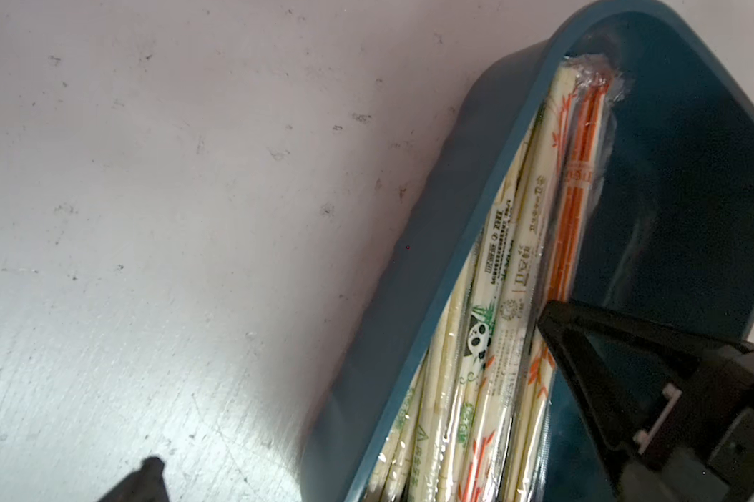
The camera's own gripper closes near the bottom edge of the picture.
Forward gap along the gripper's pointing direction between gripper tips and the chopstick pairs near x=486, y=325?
I'd say 11.9 centimetres.
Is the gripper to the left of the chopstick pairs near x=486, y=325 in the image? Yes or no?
yes
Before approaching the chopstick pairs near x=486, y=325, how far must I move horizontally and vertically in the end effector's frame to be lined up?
You'd move 4.7 centimetres right and 5.1 centimetres down.
